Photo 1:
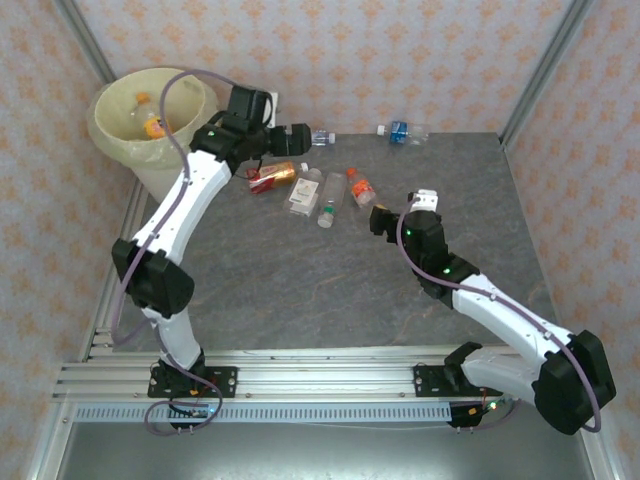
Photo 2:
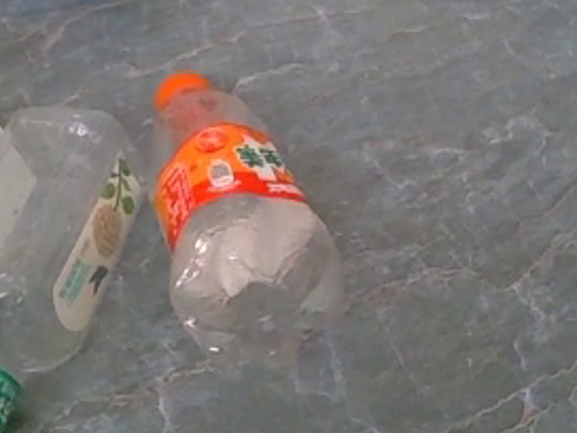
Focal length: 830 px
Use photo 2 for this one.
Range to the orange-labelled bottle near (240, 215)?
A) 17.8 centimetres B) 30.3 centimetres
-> B
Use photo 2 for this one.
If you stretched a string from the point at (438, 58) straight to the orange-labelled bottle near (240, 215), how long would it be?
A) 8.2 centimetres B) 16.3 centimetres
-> B
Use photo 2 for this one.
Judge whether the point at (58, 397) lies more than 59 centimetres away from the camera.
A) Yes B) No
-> B
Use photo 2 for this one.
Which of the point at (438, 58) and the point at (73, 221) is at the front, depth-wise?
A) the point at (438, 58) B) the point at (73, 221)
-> B
